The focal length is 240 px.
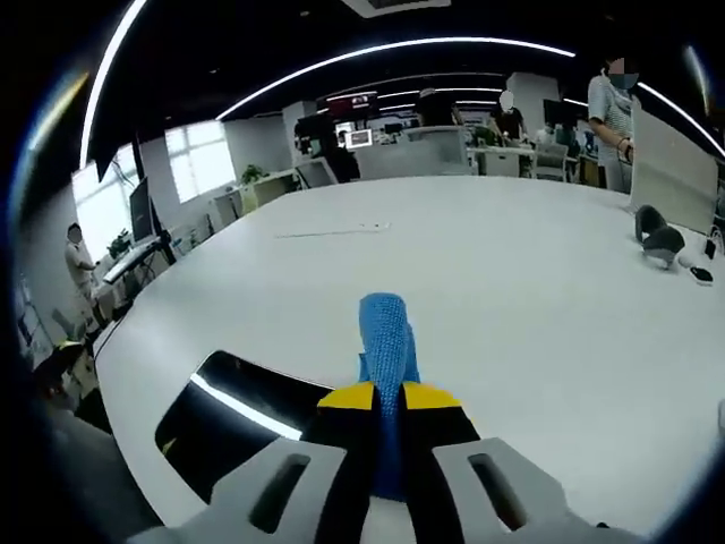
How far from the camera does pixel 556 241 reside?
1.092 feet

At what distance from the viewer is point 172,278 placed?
507 mm

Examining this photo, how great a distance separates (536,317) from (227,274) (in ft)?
1.778

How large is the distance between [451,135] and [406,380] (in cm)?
174.1

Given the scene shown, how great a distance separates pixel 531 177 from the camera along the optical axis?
2.161m

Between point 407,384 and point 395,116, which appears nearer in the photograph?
point 407,384

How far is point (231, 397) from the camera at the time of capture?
0.180 metres

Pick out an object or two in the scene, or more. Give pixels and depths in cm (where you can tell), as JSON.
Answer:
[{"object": "cloth", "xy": [385, 334], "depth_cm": 11.2}, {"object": "mirror", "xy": [227, 419]}]

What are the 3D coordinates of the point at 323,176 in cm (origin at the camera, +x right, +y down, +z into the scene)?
(-44.4, -82.8, 186.5)

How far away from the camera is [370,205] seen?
26.01 inches

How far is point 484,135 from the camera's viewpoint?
2551 millimetres

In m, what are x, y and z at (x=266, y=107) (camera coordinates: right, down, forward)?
(-2.894, -4.429, 4.684)

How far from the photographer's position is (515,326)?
208 mm

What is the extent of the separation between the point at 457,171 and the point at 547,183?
3.053 feet

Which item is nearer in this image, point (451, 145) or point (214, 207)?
point (451, 145)

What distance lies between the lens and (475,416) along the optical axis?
5.67 inches

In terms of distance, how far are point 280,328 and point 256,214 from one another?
2.705 feet
